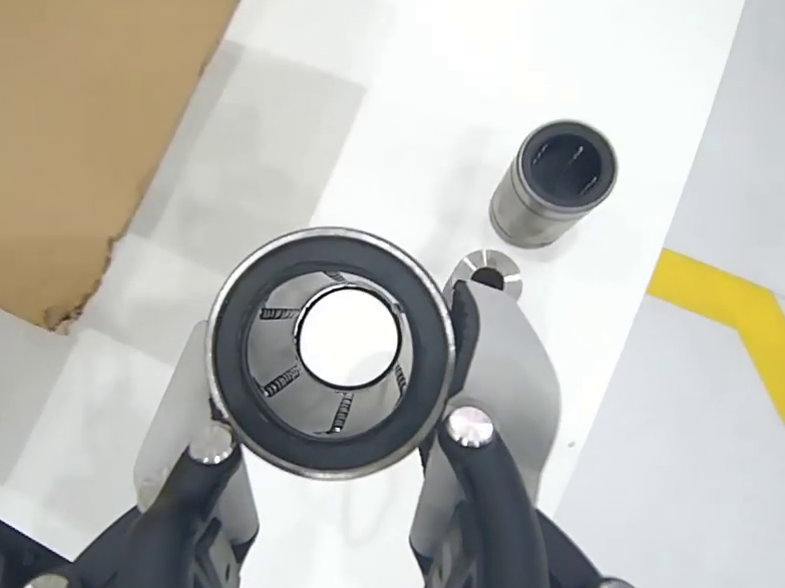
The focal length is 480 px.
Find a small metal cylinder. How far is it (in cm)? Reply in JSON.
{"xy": [561, 172], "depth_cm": 28.0}
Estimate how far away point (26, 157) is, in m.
0.18
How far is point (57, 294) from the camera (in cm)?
17.2
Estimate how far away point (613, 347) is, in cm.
29.3
